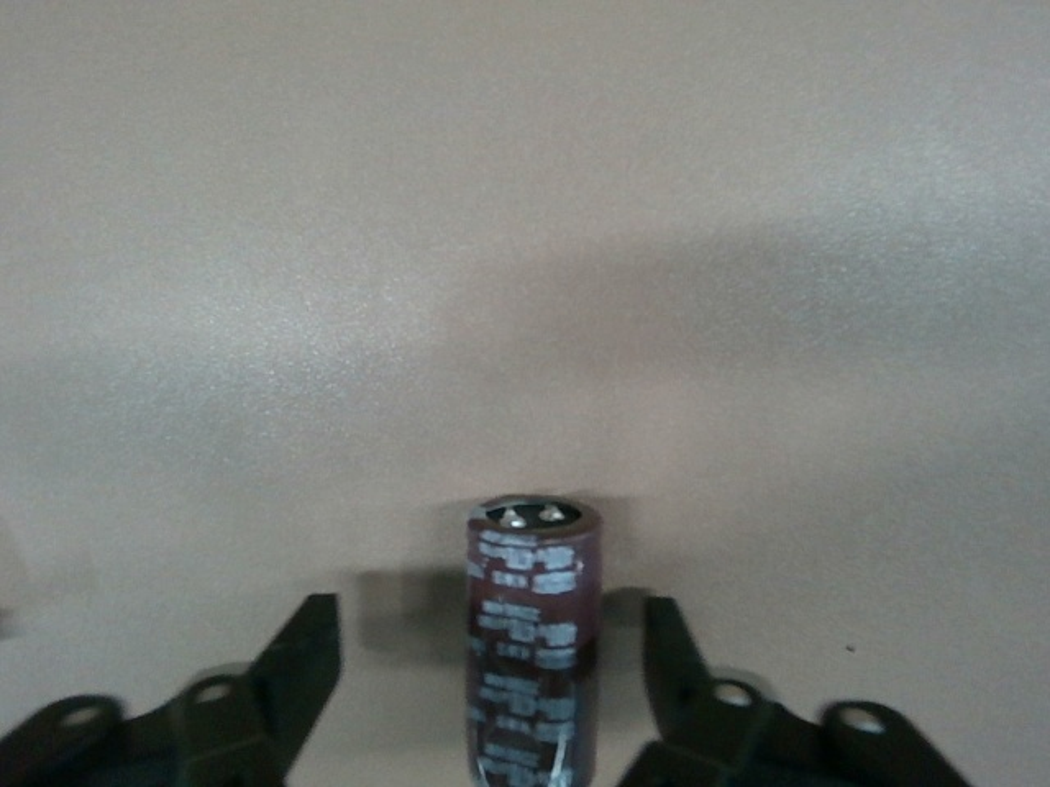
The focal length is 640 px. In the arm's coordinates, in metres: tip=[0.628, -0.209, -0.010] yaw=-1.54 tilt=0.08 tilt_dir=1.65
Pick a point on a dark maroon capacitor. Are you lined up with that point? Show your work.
Dark maroon capacitor: pixel (532, 623)
Spot straight below the gripper: (490, 640)
Error right in the image ≈ 0.014 m
Error up in the image ≈ 0.020 m
Image right, in the arm's axes = (cos(yaw), sin(yaw)) = (cos(-1.54), sin(-1.54)) = (0.031, -1.000)
Image up, in the arm's axes = (-sin(yaw), cos(yaw)) = (1.000, 0.031)
Move = error right · image right + error up · image up = 0.014 · (0.031, -1.000) + 0.020 · (1.000, 0.031) = (0.020, -0.013) m
Goal = tip + move = (0.628, -0.209) + (0.020, -0.013) = (0.648, -0.222) m
Length of the move = √(0.020² + (-0.013)²) = 0.024 m
Lined up (within 0.02 m)? 0.024 ≥ 0.02, so no
